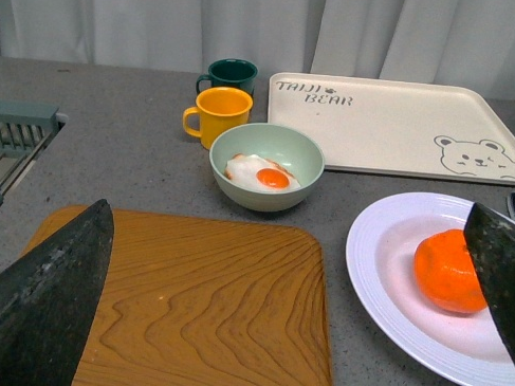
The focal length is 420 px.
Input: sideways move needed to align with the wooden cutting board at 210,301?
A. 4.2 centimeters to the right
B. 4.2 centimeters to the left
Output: B
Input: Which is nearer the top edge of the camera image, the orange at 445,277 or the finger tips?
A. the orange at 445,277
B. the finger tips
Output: B
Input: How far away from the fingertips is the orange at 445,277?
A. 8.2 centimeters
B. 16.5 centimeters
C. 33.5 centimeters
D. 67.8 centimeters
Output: C
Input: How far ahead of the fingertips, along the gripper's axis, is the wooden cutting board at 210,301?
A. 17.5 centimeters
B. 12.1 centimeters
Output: A
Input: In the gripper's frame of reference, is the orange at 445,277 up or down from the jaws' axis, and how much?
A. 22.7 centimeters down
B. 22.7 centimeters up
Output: A
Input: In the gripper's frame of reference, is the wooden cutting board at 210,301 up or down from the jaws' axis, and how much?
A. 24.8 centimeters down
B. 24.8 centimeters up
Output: A
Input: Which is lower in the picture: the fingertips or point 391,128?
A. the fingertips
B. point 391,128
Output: A
